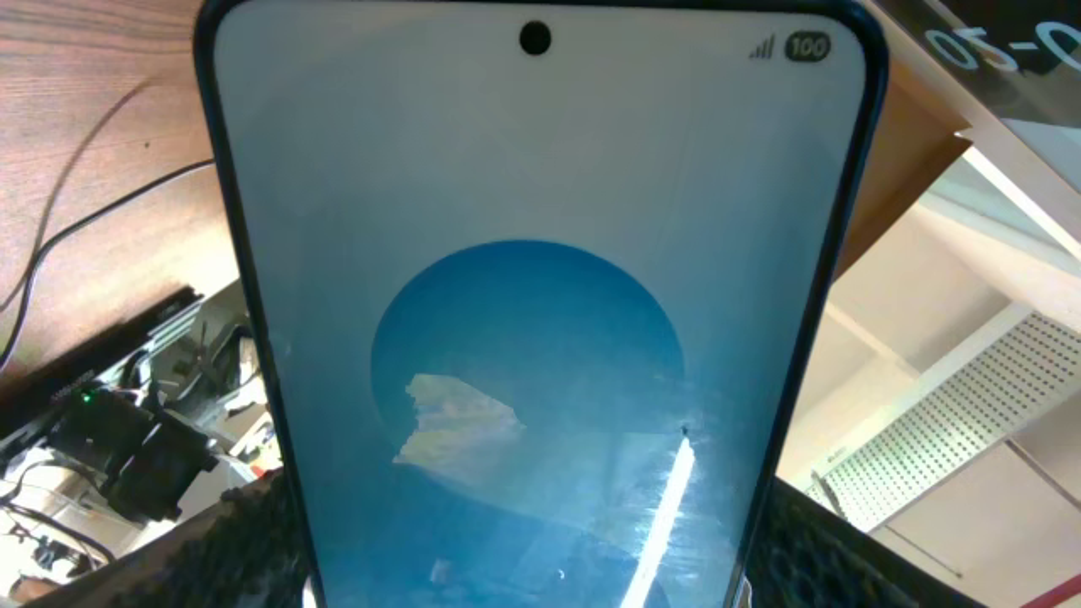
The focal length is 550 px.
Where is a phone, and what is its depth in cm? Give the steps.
Location: (537, 183)
Edge pixels: (249, 304), (821, 304)
Span in pixels = 821 - 249 = 572 px
True span ~ 7.6 cm
Distance = focal length * true span / span in pixels = 550 * 7.6 / 572 = 7.3 cm
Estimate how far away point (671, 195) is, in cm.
6.7
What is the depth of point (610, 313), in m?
0.075
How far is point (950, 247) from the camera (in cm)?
187.4
